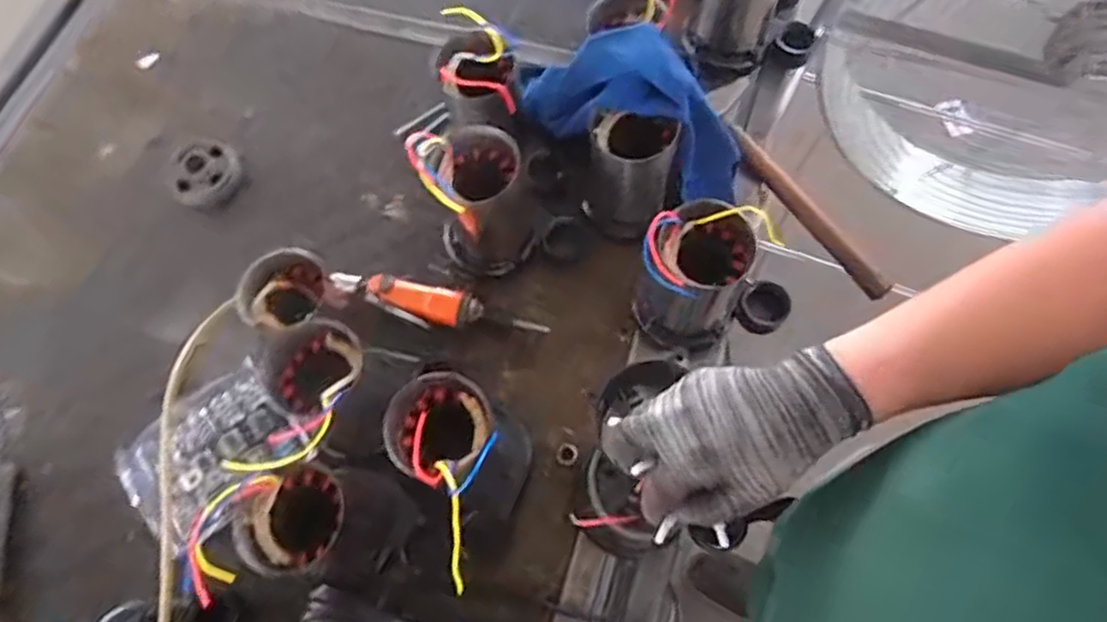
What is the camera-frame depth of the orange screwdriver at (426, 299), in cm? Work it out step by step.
Edges: (334, 285), (550, 332)
Physical span across the line of sight ≈ 26.1 cm
Apparent span = sqrt((550 - 334)^2 + (332 - 285)^2) = 221 px
Focal length ≈ 660 px
Distance from the camera = focal length * physical span / apparent span = 660 * 26.1 / 221 = 77.9 cm
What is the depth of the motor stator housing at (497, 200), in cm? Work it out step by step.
Edges: (487, 125), (487, 276)
Physical span across the line of sight ≈ 17.0 cm
Apparent span = 276 - 125 = 151 px
Distance from the camera = focal length * physical span / apparent span = 660 * 17.0 / 151 = 74.3 cm
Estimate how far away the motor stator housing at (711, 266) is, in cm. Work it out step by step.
Edges: (631, 301), (790, 301)
Physical span across the line of sight ≈ 16.6 cm
Apparent span = 790 - 631 = 159 px
Distance from the camera = focal length * physical span / apparent span = 660 * 16.6 / 159 = 68.9 cm
